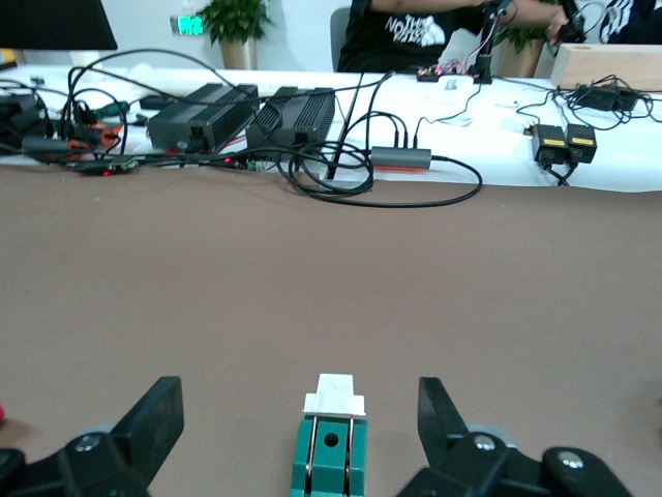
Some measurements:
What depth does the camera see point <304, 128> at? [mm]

Roughly 640 mm from the viewpoint.

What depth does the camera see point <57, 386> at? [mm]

Roughly 319 mm from the viewpoint.

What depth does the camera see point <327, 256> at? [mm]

Roughly 454 mm from the viewpoint.

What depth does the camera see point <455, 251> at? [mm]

Roughly 459 mm from the viewpoint.

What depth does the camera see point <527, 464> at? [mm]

Roughly 104 mm from the viewpoint.

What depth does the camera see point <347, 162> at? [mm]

Roughly 643 mm from the viewpoint.

